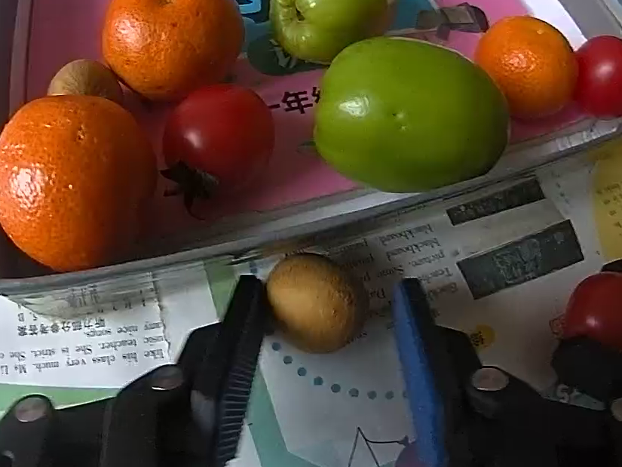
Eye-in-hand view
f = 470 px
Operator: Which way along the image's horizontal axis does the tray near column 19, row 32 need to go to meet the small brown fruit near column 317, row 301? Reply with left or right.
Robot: right
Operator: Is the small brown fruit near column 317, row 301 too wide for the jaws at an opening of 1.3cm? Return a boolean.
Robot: true
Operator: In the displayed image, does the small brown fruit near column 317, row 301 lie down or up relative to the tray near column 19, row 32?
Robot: down
